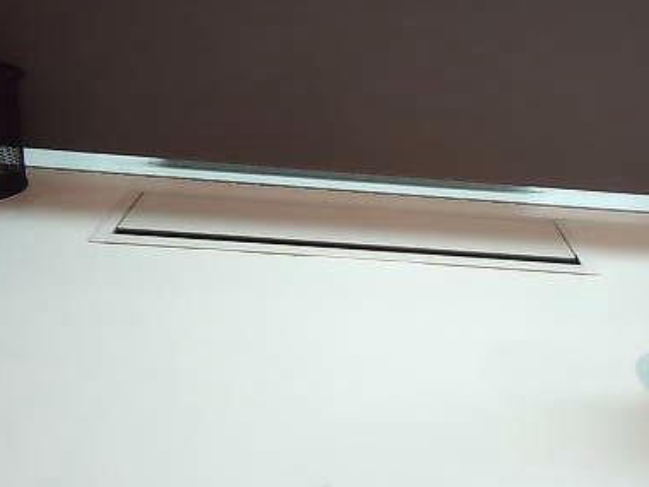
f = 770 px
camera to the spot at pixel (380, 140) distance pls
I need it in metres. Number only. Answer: 0.700
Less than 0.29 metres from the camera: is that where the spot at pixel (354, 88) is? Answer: No.
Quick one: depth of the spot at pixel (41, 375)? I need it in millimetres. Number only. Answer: 442
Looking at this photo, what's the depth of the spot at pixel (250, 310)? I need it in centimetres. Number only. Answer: 51.8
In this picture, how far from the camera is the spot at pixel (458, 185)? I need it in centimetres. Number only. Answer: 75.4
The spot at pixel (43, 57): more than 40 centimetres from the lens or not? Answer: Yes.
